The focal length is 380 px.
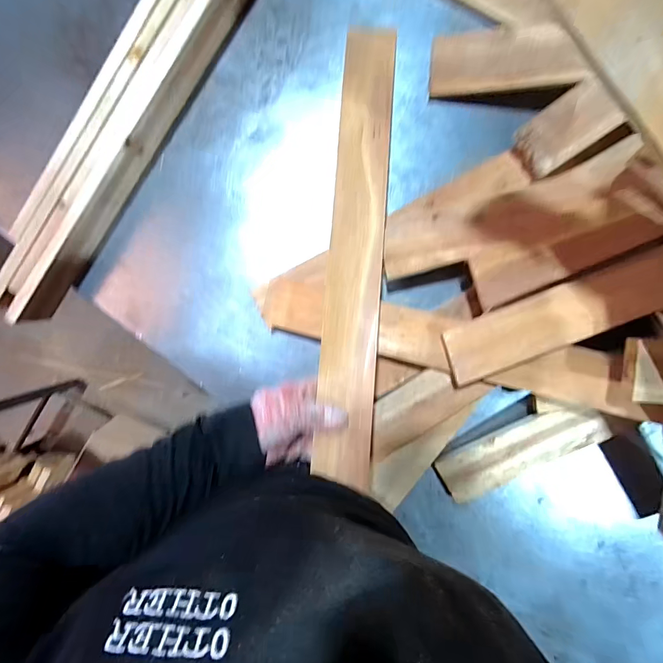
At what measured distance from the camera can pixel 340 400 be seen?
1.305 ft

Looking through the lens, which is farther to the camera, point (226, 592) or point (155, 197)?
point (155, 197)

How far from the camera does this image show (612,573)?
497 millimetres

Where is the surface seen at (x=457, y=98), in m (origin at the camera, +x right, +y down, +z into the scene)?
(0.154, -0.285, 0.466)

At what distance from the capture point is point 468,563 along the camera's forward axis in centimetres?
50.0

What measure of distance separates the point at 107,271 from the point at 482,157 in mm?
505

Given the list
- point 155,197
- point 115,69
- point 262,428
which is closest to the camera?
point 262,428

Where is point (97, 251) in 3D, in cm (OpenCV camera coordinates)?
(-30.8, -10.6, 50.3)

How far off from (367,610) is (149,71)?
0.532m

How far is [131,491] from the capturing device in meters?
0.314

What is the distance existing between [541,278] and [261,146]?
1.197ft

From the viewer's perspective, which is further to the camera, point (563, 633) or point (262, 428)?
point (563, 633)

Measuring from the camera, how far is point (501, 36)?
41.6 cm

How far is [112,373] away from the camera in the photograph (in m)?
1.268

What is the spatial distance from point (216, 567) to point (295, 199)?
420 mm

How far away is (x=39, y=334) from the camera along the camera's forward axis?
135.0 cm

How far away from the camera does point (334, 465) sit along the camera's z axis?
1.280 feet

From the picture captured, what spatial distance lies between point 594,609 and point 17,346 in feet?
5.520

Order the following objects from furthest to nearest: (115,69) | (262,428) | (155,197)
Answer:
(155,197) > (115,69) > (262,428)

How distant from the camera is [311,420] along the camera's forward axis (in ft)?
1.230

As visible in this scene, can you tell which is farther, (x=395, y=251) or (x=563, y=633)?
(x=563, y=633)

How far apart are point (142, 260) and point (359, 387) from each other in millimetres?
333

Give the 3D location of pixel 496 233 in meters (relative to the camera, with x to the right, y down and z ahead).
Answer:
(0.181, -0.107, 0.419)
